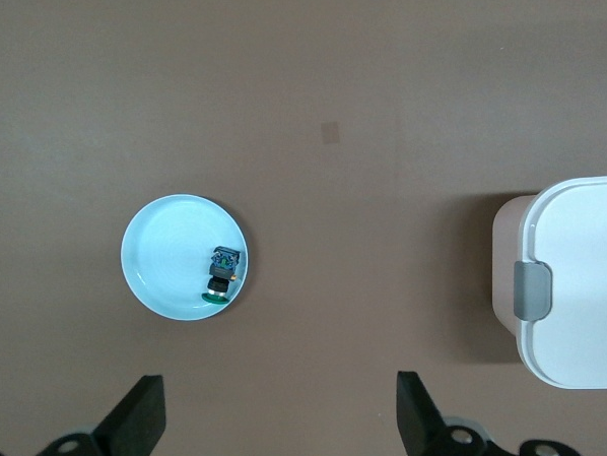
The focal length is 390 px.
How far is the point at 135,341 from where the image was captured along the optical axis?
1.976 feet

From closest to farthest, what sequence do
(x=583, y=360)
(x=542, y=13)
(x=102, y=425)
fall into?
(x=102, y=425) → (x=583, y=360) → (x=542, y=13)

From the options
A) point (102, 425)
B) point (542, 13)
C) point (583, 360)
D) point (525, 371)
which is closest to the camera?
point (102, 425)

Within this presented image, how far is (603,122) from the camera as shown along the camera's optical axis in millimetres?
545

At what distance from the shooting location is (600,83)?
1.771ft

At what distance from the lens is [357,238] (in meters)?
0.574

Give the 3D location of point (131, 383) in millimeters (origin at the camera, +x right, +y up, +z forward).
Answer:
(-268, -242, 610)

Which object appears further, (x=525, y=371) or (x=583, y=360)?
(x=525, y=371)

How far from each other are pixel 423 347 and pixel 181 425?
0.397m

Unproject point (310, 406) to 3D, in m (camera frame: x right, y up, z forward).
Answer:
(0.010, -0.277, 0.606)

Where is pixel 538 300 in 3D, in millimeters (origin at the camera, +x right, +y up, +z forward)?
(256, -79, 422)

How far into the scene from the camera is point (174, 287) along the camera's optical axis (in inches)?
23.14

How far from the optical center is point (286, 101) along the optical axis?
55.6 cm

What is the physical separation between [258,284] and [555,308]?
0.380 meters

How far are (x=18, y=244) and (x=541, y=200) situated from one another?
70.8cm

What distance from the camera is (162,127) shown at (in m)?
0.565

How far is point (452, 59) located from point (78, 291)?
0.643 metres

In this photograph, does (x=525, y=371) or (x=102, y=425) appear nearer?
(x=102, y=425)

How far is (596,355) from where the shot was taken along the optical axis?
42.8cm

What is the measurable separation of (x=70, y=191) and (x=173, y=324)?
0.248 meters

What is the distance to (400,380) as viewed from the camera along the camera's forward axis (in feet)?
0.466

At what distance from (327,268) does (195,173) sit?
0.237 metres

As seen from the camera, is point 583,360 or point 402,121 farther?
point 402,121
